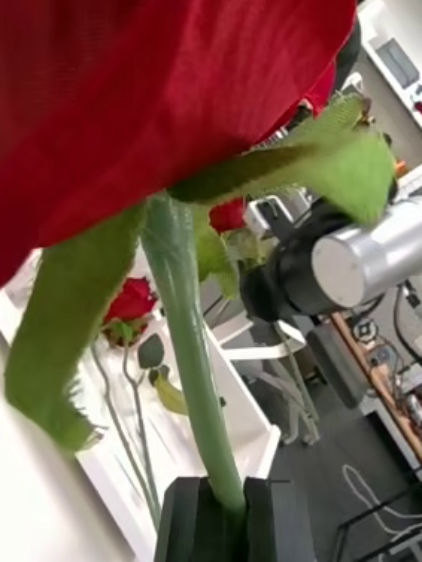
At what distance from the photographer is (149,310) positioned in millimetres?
818

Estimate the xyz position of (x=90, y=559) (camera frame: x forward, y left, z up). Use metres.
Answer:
(0.590, 0.113, -0.260)

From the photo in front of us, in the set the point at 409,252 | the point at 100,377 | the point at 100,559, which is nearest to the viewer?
the point at 409,252

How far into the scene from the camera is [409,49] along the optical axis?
515.2 cm

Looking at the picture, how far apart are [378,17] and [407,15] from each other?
0.276m

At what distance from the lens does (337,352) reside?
3618 mm

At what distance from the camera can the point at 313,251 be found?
0.514 metres

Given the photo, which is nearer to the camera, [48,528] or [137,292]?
[48,528]

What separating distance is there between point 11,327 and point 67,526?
7.83 inches

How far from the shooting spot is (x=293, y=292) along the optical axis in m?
0.592

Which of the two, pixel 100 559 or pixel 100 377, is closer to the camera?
pixel 100 559

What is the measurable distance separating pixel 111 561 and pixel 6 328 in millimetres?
251

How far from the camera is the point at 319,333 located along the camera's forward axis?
3.594m

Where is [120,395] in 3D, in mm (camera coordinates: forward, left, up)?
(775, 115, -144)

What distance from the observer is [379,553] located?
121.05 inches

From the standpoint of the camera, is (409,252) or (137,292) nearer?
(409,252)

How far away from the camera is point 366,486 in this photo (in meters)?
4.309

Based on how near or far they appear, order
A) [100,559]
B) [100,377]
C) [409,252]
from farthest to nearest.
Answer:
[100,377], [100,559], [409,252]

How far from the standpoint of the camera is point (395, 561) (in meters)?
3.647

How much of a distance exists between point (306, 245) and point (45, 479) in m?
0.337

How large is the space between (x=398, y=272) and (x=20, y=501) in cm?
39.1

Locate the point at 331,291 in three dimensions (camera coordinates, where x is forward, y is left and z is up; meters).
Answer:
(0.518, -0.107, -0.008)

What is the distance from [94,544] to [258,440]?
287 millimetres
